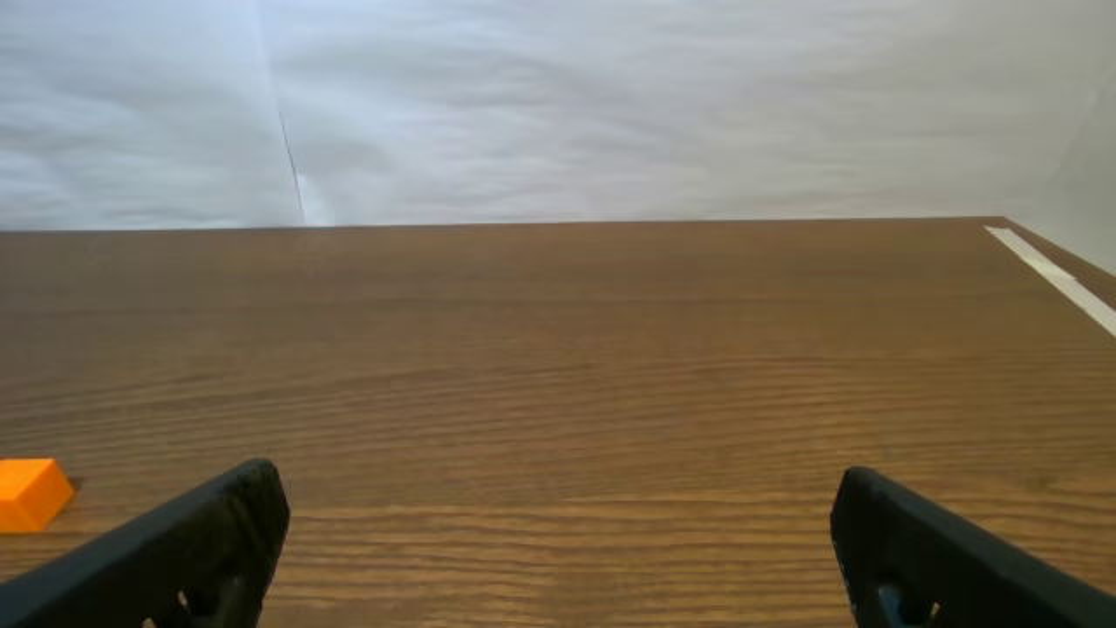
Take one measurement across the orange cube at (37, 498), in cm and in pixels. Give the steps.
Physical size ≈ 3.6 cm
Edges: (37, 459), (37, 531)
Size in the image = 531 − 459 = 72 px
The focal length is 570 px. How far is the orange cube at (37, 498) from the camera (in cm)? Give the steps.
Depth = focal length × physical size / size in the image = 570 × 3.6 / 72 = 28.5 cm
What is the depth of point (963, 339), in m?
0.445
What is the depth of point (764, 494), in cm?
31.9
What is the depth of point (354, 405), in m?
0.380
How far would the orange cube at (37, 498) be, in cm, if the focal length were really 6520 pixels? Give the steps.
Depth = focal length × physical size / size in the image = 6520 × 3.6 / 72 = 326.0 cm
